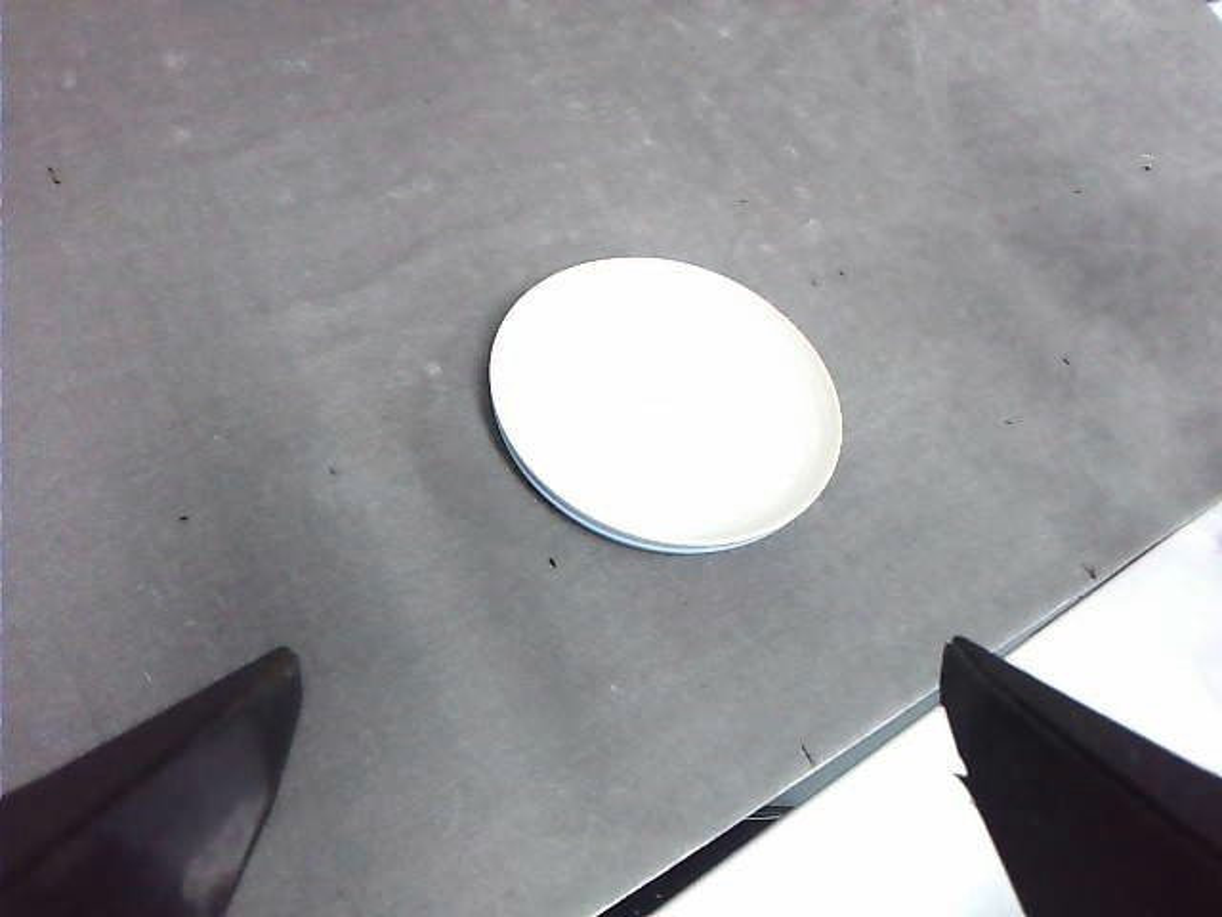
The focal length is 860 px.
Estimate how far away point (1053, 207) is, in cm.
67.6
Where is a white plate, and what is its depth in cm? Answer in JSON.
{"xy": [665, 400], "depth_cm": 51.0}
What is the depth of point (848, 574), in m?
0.483
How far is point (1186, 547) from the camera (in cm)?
53.6
